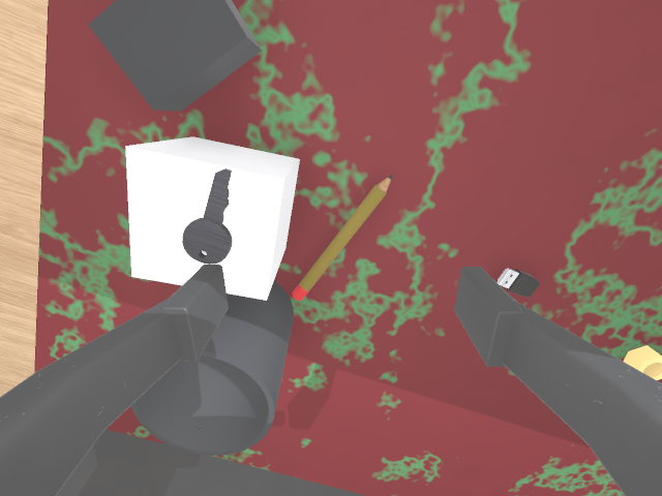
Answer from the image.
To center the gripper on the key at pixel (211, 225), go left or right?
left

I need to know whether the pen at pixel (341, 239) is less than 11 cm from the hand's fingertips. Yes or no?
Yes.

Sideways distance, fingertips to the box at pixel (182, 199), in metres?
Maybe 0.074 m left.

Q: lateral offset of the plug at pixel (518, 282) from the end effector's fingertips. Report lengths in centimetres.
Roughly 13.3 cm right for the plug at pixel (518, 282).

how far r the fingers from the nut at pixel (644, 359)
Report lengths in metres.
The gap is 0.285 m.

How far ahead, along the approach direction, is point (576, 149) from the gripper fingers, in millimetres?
Around 89 mm to go.

